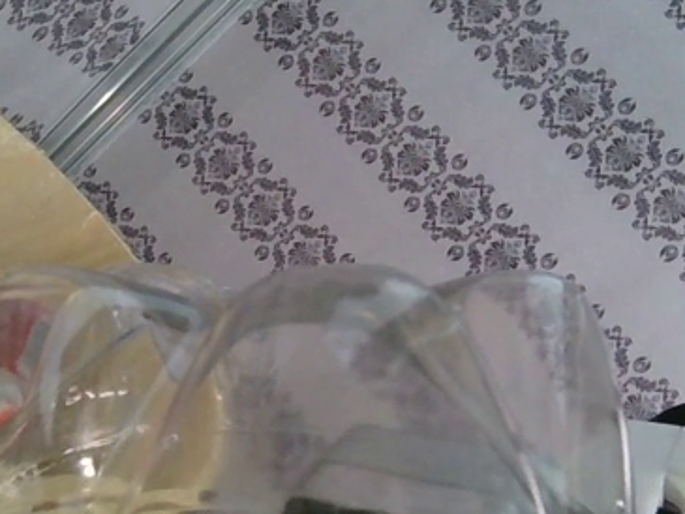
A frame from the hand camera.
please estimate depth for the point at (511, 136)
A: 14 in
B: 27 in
B
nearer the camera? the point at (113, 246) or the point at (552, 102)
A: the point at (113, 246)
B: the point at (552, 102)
A
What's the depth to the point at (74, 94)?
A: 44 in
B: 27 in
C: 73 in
B
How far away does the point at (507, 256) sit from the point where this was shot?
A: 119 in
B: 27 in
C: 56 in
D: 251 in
B
